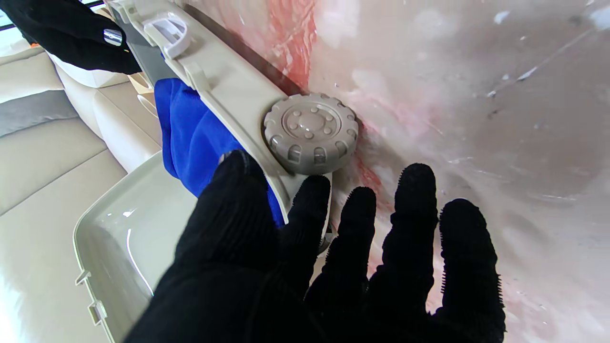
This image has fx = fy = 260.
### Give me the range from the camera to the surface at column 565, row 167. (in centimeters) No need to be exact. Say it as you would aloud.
Ten centimetres.

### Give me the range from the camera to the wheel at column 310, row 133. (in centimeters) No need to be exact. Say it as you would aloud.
Fifteen centimetres.

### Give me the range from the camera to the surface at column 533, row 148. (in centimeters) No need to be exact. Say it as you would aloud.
Ten centimetres.

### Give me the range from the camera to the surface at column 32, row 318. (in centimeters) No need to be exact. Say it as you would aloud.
Thirty-five centimetres.

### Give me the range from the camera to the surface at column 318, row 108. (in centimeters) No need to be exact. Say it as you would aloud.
Sixteen centimetres.

